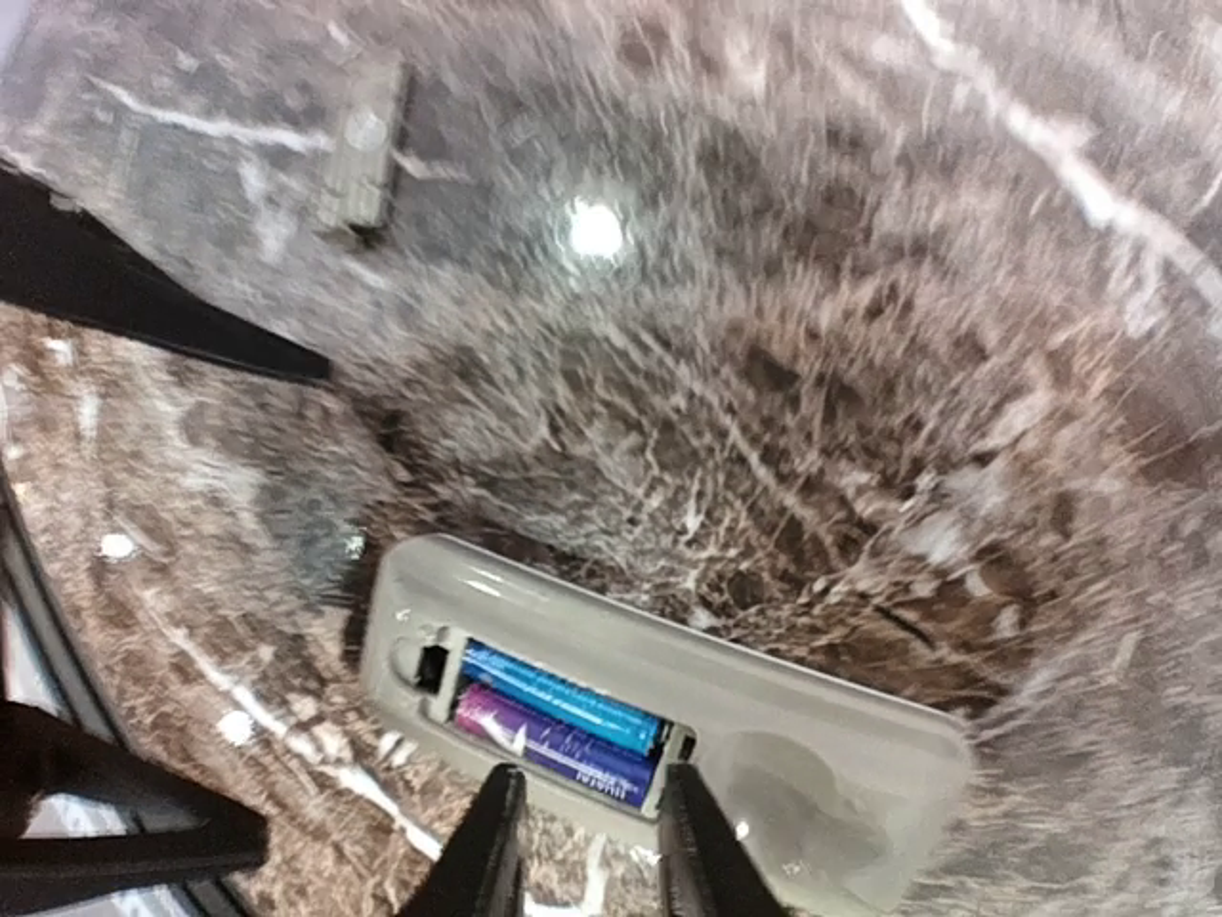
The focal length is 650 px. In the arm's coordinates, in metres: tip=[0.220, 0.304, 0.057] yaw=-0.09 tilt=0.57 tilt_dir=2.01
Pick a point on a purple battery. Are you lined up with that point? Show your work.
Purple battery: at (520, 730)
Spot straight below the gripper: (635, 737)
Gap right in the picture ≈ -0.023 m
Gap up in the picture ≈ -0.001 m
Picture right, in the arm's axes = (cos(yaw), sin(yaw)) = (cos(-0.09), sin(-0.09)) = (0.996, -0.090)
Picture up, in the arm's axes = (-sin(yaw), cos(yaw)) = (0.090, 0.996)
Move = gap right * picture right + gap up * picture up = -0.023 * (0.996, -0.090) + (-0.001) * (0.090, 0.996) = (-0.023, 0.001) m
Goal = tip + move = (0.220, 0.304) + (-0.023, 0.001) = (0.197, 0.305) m
Distance to move = sqrt((-0.023)^2 + 0.001^2) = 0.023 m
Lined up (within 0.02 m)? 0.023 >= 0.02, so no
